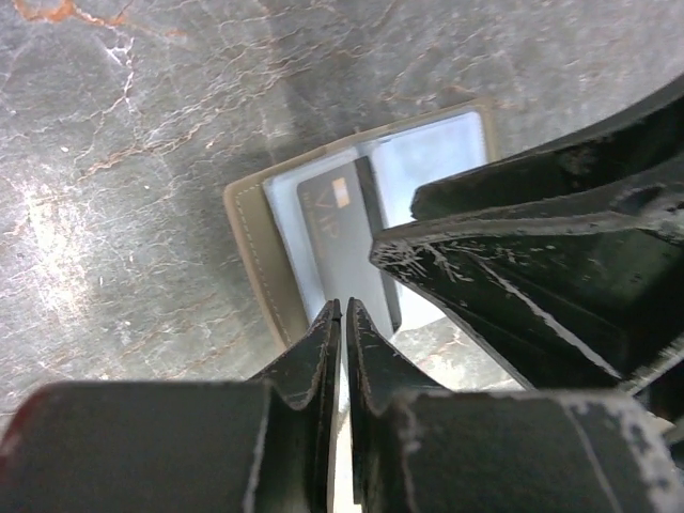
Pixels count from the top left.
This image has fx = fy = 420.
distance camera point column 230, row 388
3.3 centimetres or so.
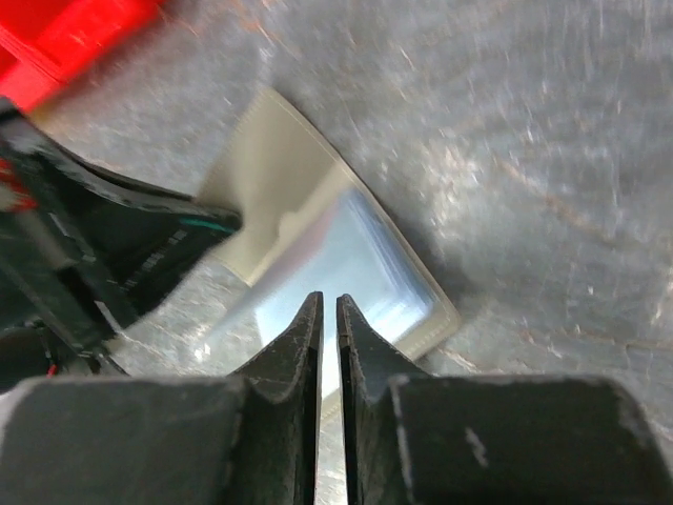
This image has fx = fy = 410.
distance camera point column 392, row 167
19.5 centimetres or so.
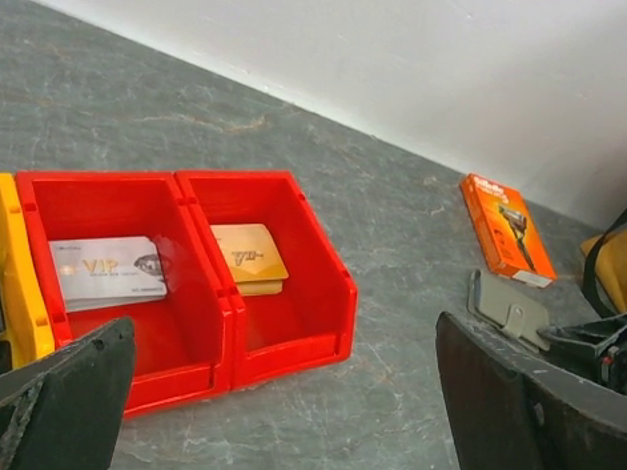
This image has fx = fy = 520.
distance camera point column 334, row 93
76.8 centimetres or so.
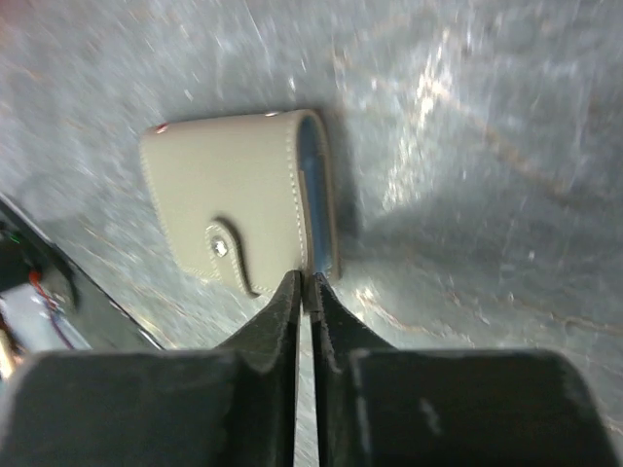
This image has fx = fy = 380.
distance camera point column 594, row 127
9.4 centimetres or so.
